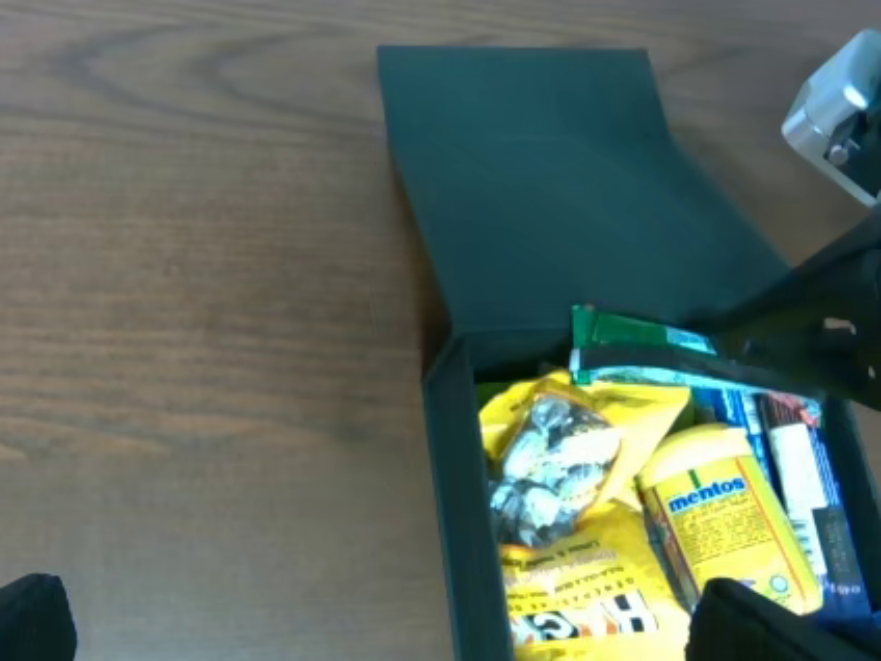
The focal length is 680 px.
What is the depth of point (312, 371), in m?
0.39
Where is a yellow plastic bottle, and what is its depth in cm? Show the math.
Position in the image: (709, 497)
Endpoints: (669, 558), (779, 505)
Apparent size = sqrt((779 - 669)**2 + (558 - 505)**2) = 122 px
Real size ~ 5.5 cm
Depth = focal length * real size / apparent size = 680 * 5.5 / 122 = 30.7 cm
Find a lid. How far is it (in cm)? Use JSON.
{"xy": [570, 210], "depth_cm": 39.0}
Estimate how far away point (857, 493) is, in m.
0.32
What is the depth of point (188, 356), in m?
0.38
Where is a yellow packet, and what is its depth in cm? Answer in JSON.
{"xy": [599, 616], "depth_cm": 30.4}
